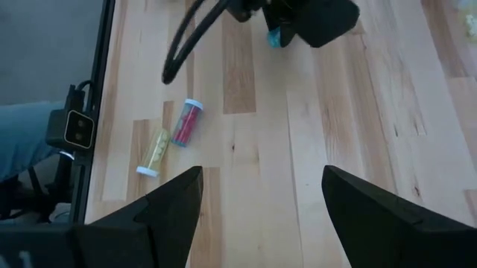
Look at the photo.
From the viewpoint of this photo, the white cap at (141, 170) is 30.0 centimeters away.
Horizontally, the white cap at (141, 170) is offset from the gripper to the left.
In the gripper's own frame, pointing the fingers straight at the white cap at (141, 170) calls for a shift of 13.4 centimeters left and 8.9 centimeters down.
